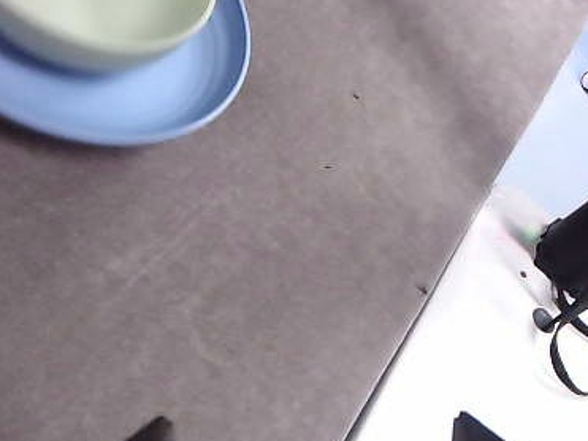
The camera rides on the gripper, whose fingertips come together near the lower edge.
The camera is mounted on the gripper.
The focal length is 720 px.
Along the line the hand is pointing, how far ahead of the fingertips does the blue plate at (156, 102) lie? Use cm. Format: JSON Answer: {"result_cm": 35}
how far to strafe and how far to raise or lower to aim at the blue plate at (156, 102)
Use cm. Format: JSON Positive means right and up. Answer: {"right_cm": -10, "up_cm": 1}
